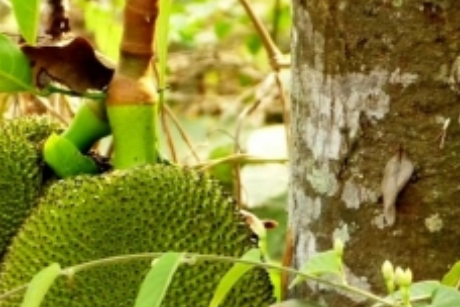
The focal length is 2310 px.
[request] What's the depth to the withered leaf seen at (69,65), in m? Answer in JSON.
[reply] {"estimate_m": 2.41}
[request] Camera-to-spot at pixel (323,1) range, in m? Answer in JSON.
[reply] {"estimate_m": 2.17}
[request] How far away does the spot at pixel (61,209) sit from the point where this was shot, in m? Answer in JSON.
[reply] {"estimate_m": 2.30}
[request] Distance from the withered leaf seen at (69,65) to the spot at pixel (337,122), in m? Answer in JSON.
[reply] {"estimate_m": 0.36}
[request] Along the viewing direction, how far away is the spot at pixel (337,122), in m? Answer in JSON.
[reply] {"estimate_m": 2.17}
